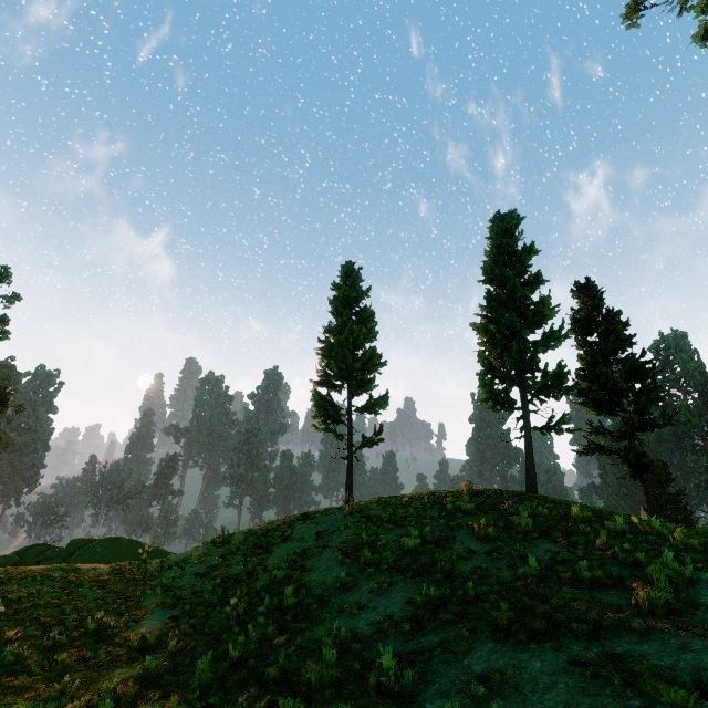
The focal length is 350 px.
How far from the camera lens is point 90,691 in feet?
22.5

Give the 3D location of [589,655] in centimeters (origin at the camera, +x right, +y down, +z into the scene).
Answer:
(294, 378, 443)

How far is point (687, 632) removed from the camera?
442 cm

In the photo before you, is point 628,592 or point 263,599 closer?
point 628,592

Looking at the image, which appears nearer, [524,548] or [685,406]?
[524,548]

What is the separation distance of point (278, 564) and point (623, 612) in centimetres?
1035

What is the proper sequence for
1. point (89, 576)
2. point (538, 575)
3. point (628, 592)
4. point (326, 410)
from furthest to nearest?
point (326, 410) → point (89, 576) → point (538, 575) → point (628, 592)

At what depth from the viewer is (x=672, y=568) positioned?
6.27 m

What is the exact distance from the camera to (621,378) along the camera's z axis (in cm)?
2044

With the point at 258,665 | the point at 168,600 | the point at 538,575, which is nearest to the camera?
the point at 258,665

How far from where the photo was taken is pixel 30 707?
632cm

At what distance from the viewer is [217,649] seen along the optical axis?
7750 mm

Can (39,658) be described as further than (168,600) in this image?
No

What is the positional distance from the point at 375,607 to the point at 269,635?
242 cm

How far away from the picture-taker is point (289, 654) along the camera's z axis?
21.7ft

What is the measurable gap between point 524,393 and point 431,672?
1384 cm

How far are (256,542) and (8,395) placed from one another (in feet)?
91.2

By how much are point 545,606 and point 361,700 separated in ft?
11.2

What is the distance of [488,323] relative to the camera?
59.5 ft

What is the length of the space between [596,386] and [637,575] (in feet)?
56.2

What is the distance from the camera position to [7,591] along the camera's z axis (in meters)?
11.2

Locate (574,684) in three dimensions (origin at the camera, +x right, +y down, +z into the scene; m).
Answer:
(2.45, 3.67, 3.93)

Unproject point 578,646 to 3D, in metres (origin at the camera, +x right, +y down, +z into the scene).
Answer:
(2.97, 3.87, 4.69)
